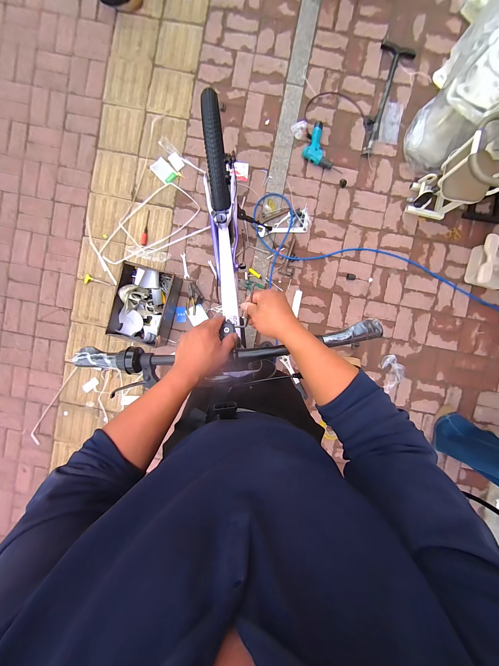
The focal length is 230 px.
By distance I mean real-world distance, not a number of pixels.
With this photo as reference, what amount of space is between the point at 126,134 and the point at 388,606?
1946 mm

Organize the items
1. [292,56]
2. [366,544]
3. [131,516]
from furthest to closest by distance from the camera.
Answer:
[292,56] > [131,516] > [366,544]

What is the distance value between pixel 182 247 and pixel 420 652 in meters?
1.483

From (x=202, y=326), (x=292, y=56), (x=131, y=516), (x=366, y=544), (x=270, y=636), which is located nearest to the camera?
(x=270, y=636)

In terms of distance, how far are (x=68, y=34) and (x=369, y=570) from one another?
2.459m

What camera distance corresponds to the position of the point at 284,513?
9.09 inches

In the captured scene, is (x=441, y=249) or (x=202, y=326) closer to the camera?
(x=202, y=326)

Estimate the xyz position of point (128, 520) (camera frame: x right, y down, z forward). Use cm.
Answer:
(-11.5, 17.9, 22.0)

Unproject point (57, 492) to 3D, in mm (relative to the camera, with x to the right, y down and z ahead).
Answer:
(-224, 187, 270)

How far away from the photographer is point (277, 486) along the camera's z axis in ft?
0.867

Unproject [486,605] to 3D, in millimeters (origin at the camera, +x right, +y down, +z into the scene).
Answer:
(161, 185, 157)

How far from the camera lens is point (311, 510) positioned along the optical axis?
0.767 feet

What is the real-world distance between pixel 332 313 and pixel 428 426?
33.42 inches

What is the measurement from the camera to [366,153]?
1303 mm

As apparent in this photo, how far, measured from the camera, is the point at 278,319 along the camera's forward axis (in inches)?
16.13

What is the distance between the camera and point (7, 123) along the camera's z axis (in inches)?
52.61

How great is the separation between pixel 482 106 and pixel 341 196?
2.108 feet

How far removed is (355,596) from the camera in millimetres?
164

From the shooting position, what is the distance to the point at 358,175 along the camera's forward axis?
1.317 meters

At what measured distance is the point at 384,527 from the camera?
20.7 cm

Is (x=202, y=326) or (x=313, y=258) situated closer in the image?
(x=202, y=326)

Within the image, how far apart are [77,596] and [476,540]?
32.0 centimetres

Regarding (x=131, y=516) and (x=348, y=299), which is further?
(x=348, y=299)
